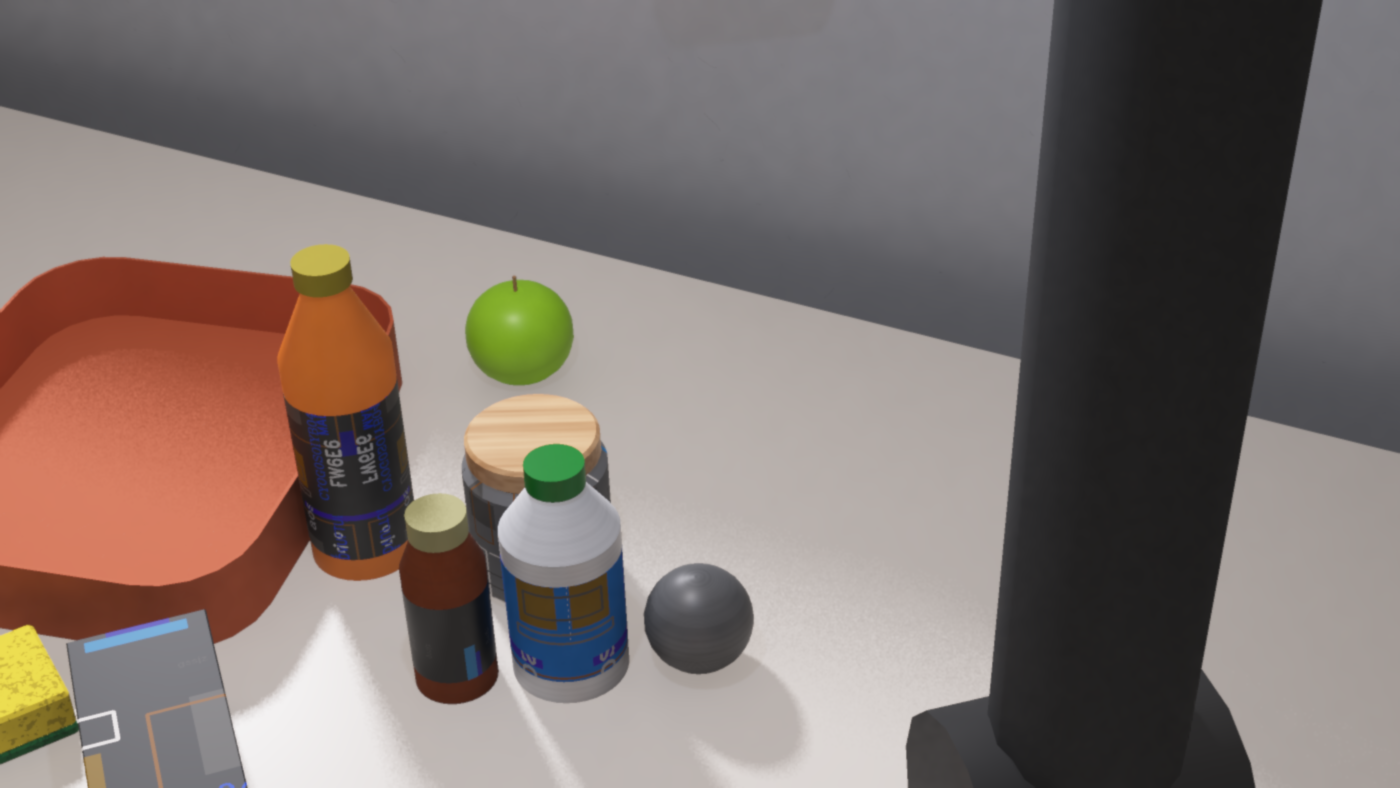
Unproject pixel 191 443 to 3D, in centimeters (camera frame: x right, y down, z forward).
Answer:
(-30.5, 3.0, 122.1)

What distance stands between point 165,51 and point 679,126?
44.6cm

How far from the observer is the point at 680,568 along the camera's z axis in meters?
1.040

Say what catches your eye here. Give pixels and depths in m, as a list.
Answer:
- bottle (344, 421): 1.057 m

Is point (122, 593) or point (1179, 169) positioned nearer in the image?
point (1179, 169)

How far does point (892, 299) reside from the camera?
54.28 inches

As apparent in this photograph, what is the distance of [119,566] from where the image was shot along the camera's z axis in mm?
1131

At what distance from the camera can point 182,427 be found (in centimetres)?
123.4

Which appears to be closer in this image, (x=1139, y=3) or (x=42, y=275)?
(x=1139, y=3)

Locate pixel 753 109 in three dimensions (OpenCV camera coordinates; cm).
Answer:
(3.5, -18.8, 134.5)

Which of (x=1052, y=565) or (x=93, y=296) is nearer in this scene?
(x=1052, y=565)

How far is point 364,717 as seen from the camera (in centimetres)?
103.5

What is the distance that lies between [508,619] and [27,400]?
409mm

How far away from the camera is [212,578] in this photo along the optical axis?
3.476ft

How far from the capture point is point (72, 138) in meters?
1.540

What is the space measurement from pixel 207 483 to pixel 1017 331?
530 mm

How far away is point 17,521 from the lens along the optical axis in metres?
1.166

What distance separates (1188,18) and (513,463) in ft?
1.771
